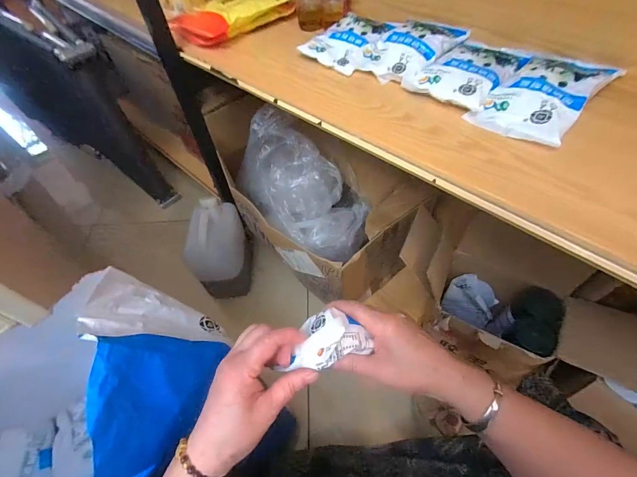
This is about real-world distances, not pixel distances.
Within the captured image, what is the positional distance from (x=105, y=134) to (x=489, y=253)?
158.0 centimetres

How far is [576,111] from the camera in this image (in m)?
0.368

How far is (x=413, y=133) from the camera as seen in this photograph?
0.408 meters

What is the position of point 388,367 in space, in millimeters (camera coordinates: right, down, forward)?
(69, 127, 303)

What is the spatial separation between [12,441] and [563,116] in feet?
2.614

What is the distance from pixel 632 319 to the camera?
482 millimetres

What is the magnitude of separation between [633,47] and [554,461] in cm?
64.1

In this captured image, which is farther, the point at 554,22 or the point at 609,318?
the point at 554,22

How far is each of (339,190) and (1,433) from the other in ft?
2.144

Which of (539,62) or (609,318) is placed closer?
(539,62)

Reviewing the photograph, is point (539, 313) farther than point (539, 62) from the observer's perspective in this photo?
Yes

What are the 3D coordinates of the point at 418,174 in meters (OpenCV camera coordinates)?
(0.119, -0.077, 0.370)

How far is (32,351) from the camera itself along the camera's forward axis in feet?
1.372

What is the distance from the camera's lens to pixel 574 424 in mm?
278

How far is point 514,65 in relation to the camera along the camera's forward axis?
17.89 inches

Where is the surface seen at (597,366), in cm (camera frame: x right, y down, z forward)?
(45.6, 21.0, 50.6)

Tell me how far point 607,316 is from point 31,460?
2.803ft

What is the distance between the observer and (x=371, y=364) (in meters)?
0.311

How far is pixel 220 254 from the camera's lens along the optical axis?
2.709ft

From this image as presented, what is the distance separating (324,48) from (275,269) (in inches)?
23.33

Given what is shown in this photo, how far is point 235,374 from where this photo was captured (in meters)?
0.260

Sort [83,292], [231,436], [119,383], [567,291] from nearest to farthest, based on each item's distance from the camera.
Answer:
[231,436] → [119,383] → [83,292] → [567,291]

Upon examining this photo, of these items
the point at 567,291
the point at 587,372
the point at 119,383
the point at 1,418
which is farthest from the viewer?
the point at 567,291
